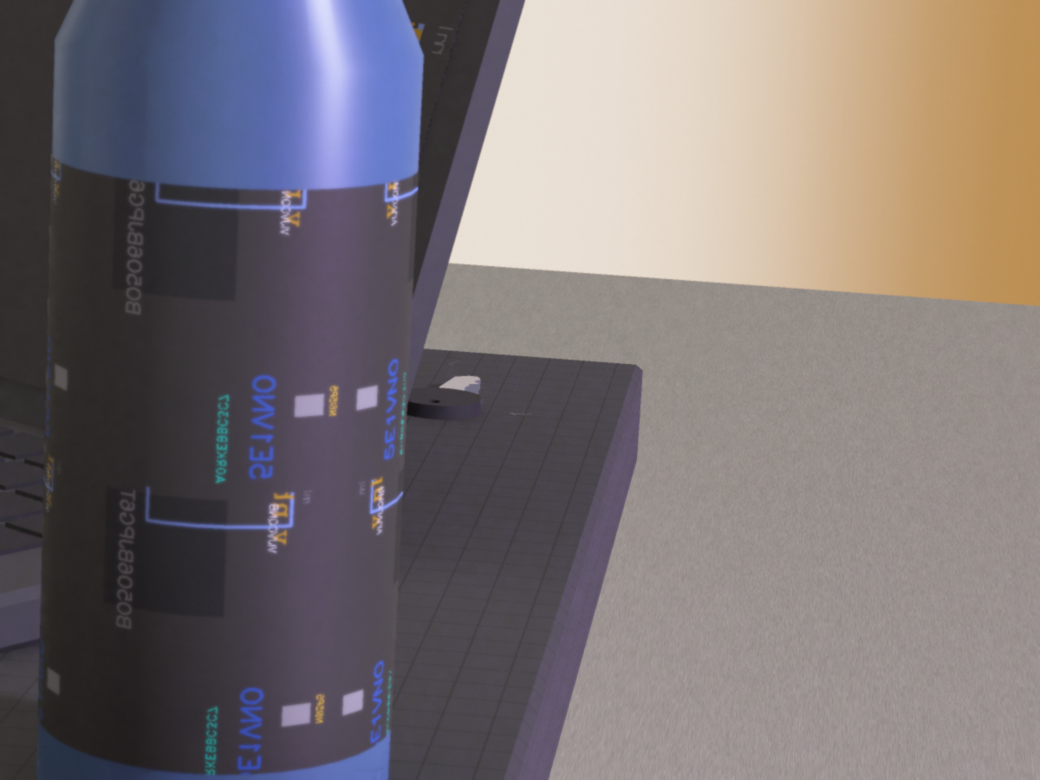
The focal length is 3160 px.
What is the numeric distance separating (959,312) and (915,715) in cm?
199.9

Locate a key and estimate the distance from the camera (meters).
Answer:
[446,399], 0.819 meters

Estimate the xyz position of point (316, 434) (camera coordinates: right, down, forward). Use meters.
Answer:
(-0.032, 0.007, 0.490)

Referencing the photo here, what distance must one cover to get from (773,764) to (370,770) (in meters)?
2.201

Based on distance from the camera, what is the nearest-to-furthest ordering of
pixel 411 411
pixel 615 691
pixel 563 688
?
pixel 563 688 → pixel 411 411 → pixel 615 691

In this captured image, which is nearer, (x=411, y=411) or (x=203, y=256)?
(x=203, y=256)

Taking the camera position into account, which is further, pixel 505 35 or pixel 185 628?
pixel 505 35

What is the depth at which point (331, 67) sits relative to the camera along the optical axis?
47.8 cm

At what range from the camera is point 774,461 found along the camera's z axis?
148.29 inches

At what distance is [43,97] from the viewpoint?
2.467 ft

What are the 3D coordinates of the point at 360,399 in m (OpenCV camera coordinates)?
(-0.025, 0.001, 0.495)

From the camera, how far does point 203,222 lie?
478 millimetres

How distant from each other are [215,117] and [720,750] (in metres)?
2.281

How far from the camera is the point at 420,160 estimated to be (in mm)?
678

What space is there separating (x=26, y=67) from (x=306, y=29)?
0.294 m

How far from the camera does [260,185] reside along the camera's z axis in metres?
0.478

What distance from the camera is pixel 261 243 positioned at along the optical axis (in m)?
0.480

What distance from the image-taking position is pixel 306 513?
49.3cm
